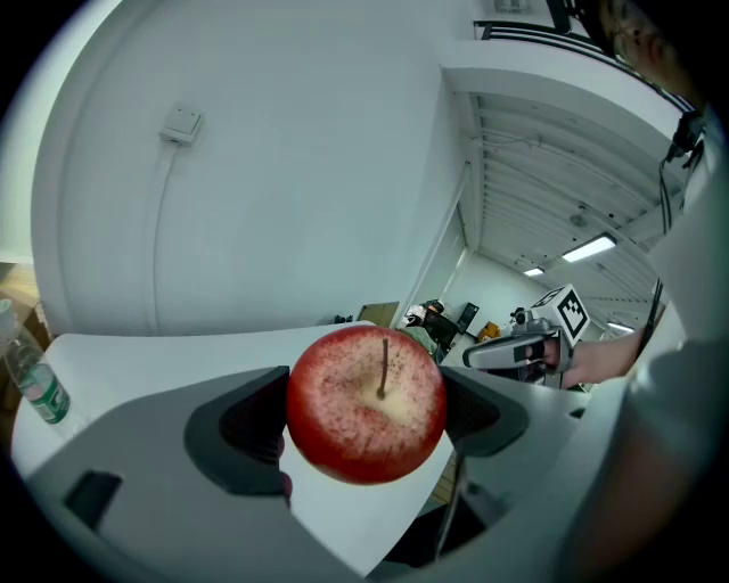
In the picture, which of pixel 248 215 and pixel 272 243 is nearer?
pixel 248 215

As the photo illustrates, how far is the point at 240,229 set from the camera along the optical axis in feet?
1.284

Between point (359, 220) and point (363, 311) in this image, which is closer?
point (359, 220)

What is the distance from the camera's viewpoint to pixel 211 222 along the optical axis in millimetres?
322

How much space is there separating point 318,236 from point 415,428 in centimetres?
63.7

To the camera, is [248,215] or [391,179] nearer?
[248,215]

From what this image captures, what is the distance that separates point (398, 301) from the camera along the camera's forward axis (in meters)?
1.656

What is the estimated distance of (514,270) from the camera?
4.359 m

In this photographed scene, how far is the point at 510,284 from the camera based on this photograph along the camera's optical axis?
444.4 centimetres

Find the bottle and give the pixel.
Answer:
(32, 387)

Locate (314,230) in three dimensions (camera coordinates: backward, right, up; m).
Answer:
(-0.587, -0.180, 0.217)

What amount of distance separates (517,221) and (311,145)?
11.648 feet

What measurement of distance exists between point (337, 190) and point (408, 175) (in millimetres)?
523

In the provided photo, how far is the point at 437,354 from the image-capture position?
136.7 centimetres

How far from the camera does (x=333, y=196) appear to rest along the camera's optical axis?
1.879ft

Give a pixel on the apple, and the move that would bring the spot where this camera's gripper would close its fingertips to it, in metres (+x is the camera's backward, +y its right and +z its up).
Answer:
(368, 402), offset (0.029, -0.006, -0.006)

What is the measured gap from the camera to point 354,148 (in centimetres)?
52.7

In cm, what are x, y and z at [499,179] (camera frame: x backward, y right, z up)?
(-169.0, 178.0, 147.6)

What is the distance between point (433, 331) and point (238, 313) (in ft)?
7.038
